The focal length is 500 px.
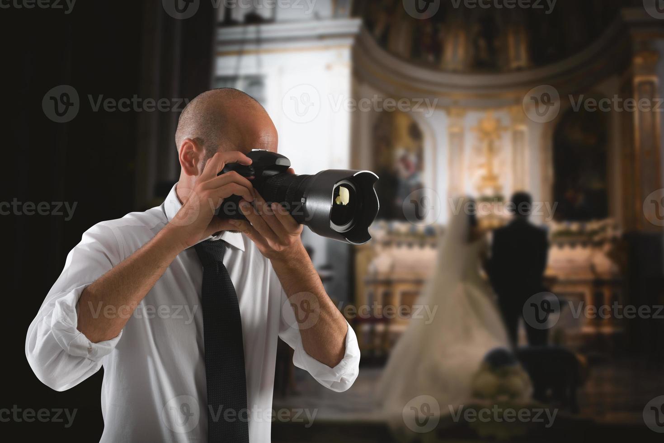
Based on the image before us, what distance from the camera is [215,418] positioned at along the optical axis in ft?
3.42

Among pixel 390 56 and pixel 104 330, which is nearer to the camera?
pixel 104 330

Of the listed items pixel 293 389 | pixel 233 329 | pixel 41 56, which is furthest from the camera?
pixel 293 389

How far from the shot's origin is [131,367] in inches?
42.4

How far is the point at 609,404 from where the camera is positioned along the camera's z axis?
3.62 meters

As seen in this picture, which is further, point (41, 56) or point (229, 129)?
point (41, 56)

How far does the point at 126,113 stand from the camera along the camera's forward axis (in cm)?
367

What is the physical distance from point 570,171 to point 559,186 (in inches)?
7.1

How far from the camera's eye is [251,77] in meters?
4.12

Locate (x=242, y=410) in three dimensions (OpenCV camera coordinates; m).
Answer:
(-0.19, 0.41, 1.07)

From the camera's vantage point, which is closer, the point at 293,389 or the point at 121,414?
the point at 121,414

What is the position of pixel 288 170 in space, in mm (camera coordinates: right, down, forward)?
(-92, -107, 1044)

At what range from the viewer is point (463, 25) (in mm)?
4379

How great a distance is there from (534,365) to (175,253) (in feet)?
11.5

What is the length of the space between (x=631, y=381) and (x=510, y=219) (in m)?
1.45

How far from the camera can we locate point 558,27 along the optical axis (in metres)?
4.18

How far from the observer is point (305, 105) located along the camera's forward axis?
13.4ft

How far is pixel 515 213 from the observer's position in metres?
3.97

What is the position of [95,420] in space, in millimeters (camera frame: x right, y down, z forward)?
(-1528, 1285, 3213)

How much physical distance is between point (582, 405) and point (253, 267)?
3.38 metres

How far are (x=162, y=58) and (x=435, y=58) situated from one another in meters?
2.31

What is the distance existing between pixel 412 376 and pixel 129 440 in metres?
2.95

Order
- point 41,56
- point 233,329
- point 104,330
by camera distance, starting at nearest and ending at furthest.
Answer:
point 104,330 < point 233,329 < point 41,56
